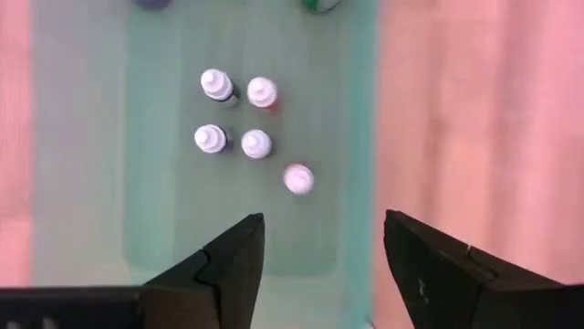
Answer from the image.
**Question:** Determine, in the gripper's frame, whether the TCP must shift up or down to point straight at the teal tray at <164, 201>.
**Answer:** down

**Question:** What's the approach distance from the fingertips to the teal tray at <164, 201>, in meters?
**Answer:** approximately 0.104 m

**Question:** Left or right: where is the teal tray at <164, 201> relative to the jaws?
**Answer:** left

